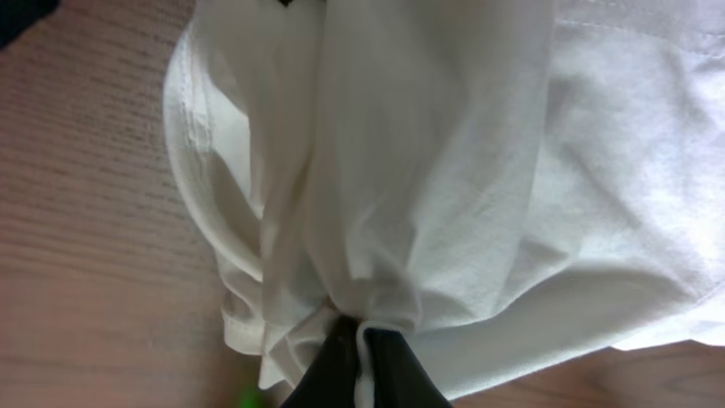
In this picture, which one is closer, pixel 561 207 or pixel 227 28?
pixel 227 28

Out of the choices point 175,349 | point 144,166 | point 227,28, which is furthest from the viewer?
point 175,349

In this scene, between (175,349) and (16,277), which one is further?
(175,349)

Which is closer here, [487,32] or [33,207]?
[487,32]

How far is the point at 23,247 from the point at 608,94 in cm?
23.1

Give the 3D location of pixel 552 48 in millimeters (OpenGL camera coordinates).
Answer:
(63, 53, -123)

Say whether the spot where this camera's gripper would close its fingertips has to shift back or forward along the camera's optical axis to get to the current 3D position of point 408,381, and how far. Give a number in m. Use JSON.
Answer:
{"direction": "back", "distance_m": 0.034}

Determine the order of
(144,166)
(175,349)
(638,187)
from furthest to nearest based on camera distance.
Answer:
(175,349) → (638,187) → (144,166)

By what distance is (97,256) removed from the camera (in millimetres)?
150

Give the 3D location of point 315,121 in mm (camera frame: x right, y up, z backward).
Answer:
(-15, 26, -115)

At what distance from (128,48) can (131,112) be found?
0.81 inches

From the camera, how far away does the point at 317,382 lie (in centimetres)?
6.1

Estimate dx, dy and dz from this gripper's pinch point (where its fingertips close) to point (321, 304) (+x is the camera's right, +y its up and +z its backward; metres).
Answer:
(-0.013, 0.002, -0.021)

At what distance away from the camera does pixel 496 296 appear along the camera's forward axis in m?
0.154

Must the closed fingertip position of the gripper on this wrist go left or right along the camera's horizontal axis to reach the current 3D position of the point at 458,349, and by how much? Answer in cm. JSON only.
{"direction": "right", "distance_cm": 3.9}

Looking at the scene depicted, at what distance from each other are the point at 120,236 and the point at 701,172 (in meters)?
0.243

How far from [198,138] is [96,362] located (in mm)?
153

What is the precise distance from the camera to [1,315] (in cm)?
16.2

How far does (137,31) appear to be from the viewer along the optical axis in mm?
106

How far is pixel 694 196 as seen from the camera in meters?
0.160

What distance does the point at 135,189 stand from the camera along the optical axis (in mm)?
135

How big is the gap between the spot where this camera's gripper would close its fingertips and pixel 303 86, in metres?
0.074

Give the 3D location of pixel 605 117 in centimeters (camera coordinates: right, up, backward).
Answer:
(9.1, 3.3, -13.8)

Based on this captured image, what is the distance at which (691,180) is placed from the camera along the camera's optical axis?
156 mm

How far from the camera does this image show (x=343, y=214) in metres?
0.117

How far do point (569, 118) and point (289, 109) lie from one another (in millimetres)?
103

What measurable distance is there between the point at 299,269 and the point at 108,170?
3.11 inches
